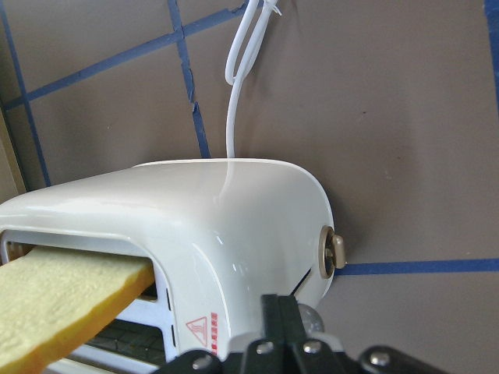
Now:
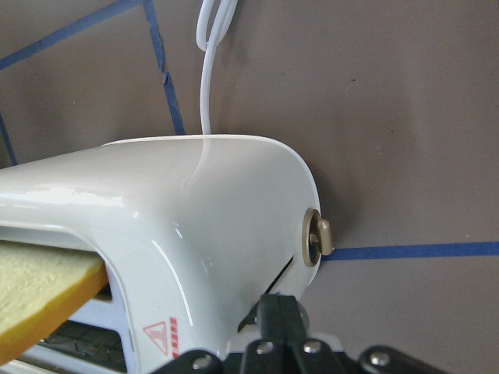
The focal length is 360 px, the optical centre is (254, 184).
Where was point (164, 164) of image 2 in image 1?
[199, 183]
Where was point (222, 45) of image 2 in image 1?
[247, 80]
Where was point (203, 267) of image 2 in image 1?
[239, 270]
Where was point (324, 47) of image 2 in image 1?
[338, 83]
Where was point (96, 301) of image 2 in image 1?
[141, 301]
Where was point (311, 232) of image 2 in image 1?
[326, 247]
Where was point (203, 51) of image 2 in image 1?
[231, 85]
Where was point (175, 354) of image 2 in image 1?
[214, 346]
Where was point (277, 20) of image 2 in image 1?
[296, 59]
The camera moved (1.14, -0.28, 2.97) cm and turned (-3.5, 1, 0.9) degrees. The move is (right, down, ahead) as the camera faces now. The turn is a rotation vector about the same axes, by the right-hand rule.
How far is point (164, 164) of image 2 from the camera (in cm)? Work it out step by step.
In image 1: (199, 183)
Lens distortion: small
Without the rotation = (199, 183) rotated by (3.5, -1, -0.9) degrees = (192, 162)
Parallax in x = 192 − 164 = 28 px
Pixels from centre = 192 − 254 = -62 px
Depth = (focal length × move right − pixels from centre × move ahead) / parallax = (360 × 1.14 − (-62) × 2.97) / 28 = (410.4 − (-184.14)) / 28 = 594.54 / 28 = 21.2 cm
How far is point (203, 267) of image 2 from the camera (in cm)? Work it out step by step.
In image 1: (239, 270)
Lens distortion: small
Without the rotation = (239, 270) rotated by (3.5, -1, -0.9) degrees = (234, 247)
Parallax in x = 234 − 203 = 31 px
Pixels from centre = 234 − 254 = -20 px
Depth = (focal length × move right − pixels from centre × move ahead) / parallax = (360 × 1.14 − (-20) × 2.97) / 31 = (410.4 − (-59.4)) / 31 = 469.8 / 31 = 15.2 cm
